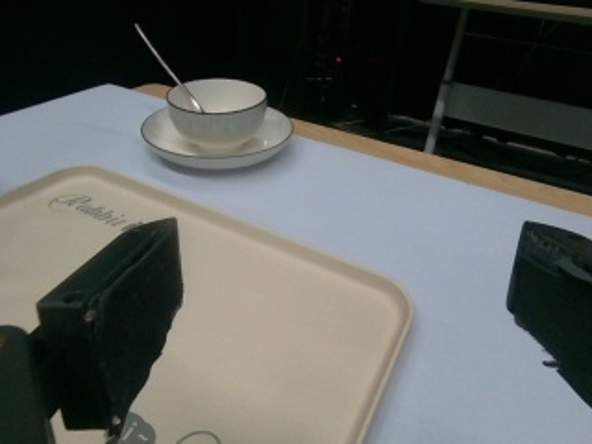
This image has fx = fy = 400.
(1) Please determine whether pixel [517, 65] is closer to the camera than pixel [289, 409]. Answer yes or no.
Solution: No.
(2) When you look at this picture and think about how far things are from the camera, which would you say is nearer, pixel [498, 200] or pixel [137, 348]?
Solution: Pixel [137, 348].
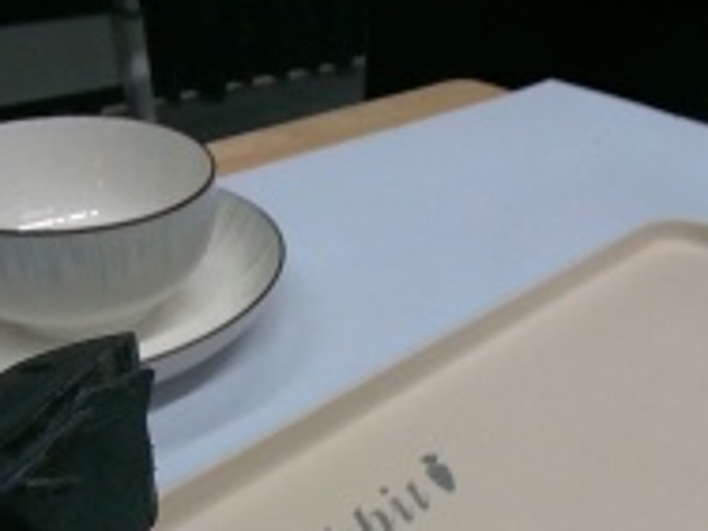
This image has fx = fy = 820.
(3) Please determine whether pixel [329, 103] is closer to the camera than pixel [141, 167]. Answer yes or no.
Solution: No.
(4) When you look at this picture and think about how far things are from the camera, which would you say is nearer, pixel [235, 73] or pixel [193, 397]?
Solution: Pixel [193, 397].
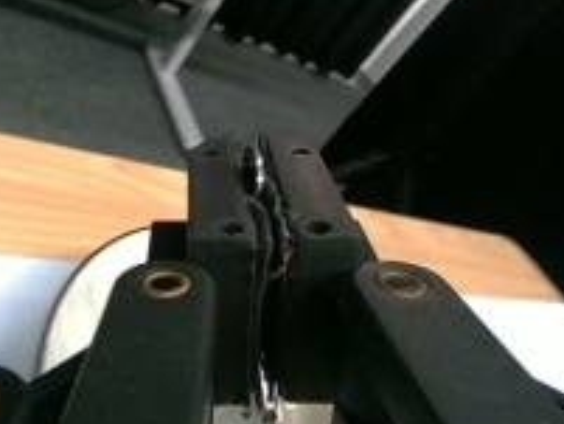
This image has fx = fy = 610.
(5) Please determine whether pixel [545, 108] is closer to the camera than pixel [357, 119]. Answer yes or no.
Solution: Yes.
(6) When you look at this picture and think about how far things are from the camera, which would you say is nearer, pixel [186, 82] or pixel [54, 105]?
Solution: Pixel [54, 105].
